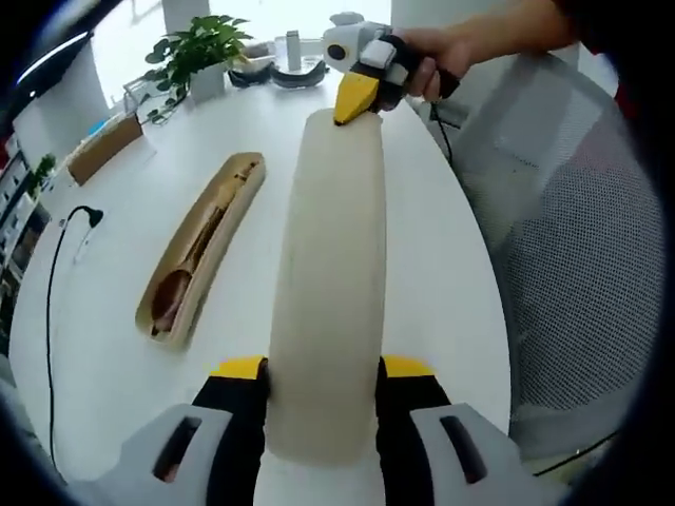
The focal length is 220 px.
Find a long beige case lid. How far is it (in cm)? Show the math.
Location: (327, 242)
Opposite edges: (277, 284), (384, 291)
Size in the image = √((384 - 277)² + (291 - 284)²) = 107 px
Actual size ≈ 5.3 cm
Distance = focal length · actual size / size in the image = 220 · 5.3 / 107 = 10.9 cm
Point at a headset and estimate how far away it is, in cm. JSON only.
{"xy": [280, 72], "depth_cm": 46.4}
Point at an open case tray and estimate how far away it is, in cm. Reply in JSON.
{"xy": [200, 248], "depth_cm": 18.3}
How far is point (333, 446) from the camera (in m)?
0.08
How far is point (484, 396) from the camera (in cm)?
12.1
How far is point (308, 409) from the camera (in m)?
0.08
